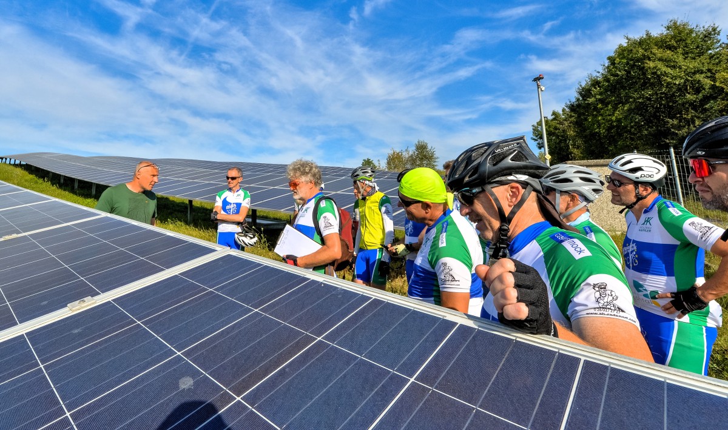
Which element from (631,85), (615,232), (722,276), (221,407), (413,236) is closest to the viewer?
(221,407)

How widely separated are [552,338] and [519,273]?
224 mm

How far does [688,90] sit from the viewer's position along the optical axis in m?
22.8

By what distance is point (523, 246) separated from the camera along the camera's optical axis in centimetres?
180

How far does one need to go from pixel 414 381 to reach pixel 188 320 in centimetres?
113

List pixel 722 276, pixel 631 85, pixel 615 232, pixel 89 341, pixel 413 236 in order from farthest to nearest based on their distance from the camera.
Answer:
pixel 631 85 > pixel 615 232 > pixel 413 236 > pixel 722 276 > pixel 89 341

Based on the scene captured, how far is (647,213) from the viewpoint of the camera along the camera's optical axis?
3.07 meters

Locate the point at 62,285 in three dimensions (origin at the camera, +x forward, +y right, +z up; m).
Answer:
(2.38, -2.09, -0.49)

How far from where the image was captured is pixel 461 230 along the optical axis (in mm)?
2416

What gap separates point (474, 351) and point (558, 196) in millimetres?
3117

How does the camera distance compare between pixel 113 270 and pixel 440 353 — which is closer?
pixel 440 353

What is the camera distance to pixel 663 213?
2873 mm

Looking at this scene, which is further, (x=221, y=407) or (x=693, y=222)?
(x=693, y=222)

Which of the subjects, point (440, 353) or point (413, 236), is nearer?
point (440, 353)

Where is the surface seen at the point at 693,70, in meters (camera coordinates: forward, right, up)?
(22.89, 21.98, 9.66)

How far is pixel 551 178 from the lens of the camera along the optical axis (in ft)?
12.3

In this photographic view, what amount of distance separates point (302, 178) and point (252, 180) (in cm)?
1027

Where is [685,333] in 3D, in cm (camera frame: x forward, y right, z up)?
(265, 249, -92)

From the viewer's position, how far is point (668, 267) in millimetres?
2807

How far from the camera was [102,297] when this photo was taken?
2.02 metres

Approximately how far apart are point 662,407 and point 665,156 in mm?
13144

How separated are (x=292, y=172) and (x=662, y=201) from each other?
12.4 feet

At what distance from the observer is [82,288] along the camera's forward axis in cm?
226
